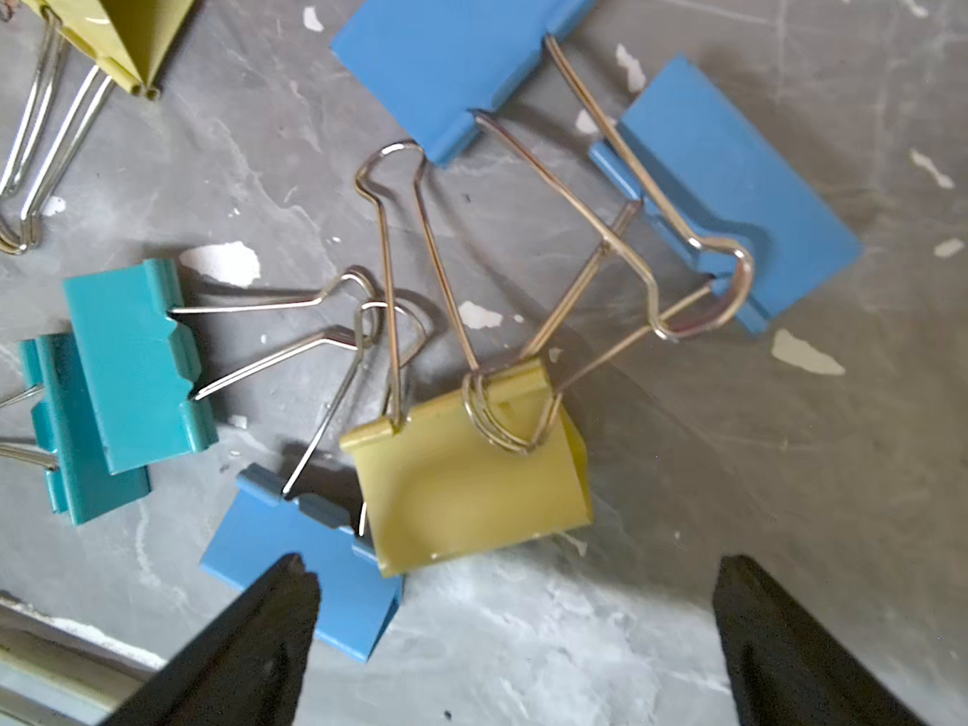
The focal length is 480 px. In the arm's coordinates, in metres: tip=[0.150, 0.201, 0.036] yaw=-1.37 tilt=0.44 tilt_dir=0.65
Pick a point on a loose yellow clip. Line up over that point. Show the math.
Loose yellow clip: pixel (466, 480)
Spot straight below the gripper: (519, 550)
Offset right in the picture ≈ -0.013 m
Offset up in the picture ≈ 0.013 m
Picture right, in the arm's axes = (cos(yaw), sin(yaw)) = (cos(-1.37), sin(-1.37)) = (0.199, -0.980)
Picture up, in the arm's axes = (-sin(yaw), cos(yaw)) = (0.980, 0.199)
Move = offset right * picture right + offset up * picture up = -0.013 * (0.199, -0.980) + 0.013 * (0.980, 0.199) = (0.010, 0.015) m
Goal = tip + move = (0.150, 0.201) + (0.010, 0.015) = (0.160, 0.216) m
Length of the move = sqrt(0.010^2 + 0.015^2) = 0.018 m
Lined up to begin with (within 0.02 m)? 0.018 < 0.02, so yes
